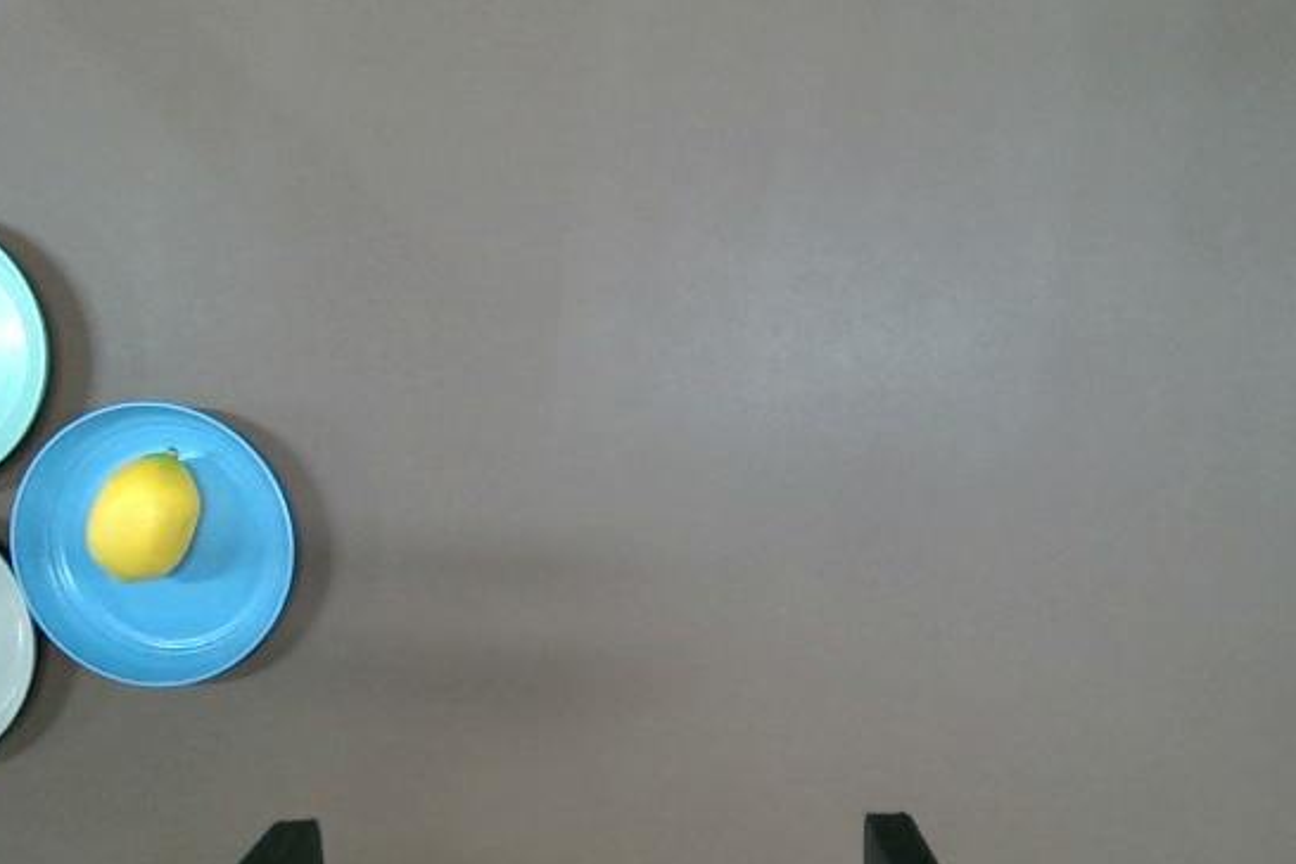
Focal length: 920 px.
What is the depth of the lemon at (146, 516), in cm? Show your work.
Actual span ~ 8.4 cm
Opposite edges: (110, 571), (182, 463)
Span in the image = sqrt((182 - 110)**2 + (571 - 463)**2) = 130 px
Distance = focal length * actual span / span in the image = 920 * 8.4 / 130 = 59.4 cm
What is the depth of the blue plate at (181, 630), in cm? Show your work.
Actual span ~ 19.7 cm
Opposite edges: (153, 404), (153, 684)
Span in the image = 684 - 404 = 280 px
Distance = focal length * actual span / span in the image = 920 * 19.7 / 280 = 64.7 cm
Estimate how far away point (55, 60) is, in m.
0.625
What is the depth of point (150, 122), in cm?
62.7
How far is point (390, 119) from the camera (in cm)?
62.3
